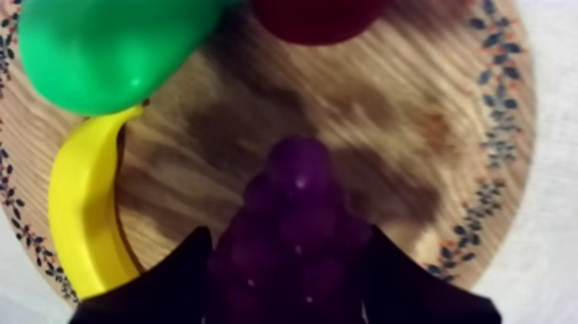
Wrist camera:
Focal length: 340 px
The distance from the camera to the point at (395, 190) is 14.6 centimeters.
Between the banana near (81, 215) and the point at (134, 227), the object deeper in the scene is the point at (134, 227).
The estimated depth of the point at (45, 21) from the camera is 7.1 centimeters.
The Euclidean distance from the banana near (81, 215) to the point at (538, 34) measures 23.0 centimeters.
